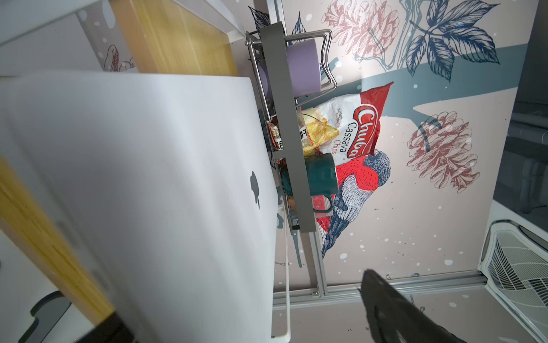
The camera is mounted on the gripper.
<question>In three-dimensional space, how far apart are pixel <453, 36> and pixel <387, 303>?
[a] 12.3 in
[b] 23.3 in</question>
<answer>[b] 23.3 in</answer>
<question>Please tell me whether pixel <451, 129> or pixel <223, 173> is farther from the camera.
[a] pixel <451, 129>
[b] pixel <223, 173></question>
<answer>[a] pixel <451, 129></answer>
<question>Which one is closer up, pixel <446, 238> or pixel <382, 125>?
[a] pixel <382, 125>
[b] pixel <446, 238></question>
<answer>[a] pixel <382, 125></answer>
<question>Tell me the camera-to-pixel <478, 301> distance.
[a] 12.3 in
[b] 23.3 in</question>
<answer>[b] 23.3 in</answer>
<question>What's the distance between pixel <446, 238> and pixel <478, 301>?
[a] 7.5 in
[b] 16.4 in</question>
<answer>[a] 7.5 in</answer>
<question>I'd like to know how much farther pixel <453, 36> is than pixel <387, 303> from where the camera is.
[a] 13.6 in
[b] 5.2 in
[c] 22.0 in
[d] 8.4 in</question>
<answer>[a] 13.6 in</answer>
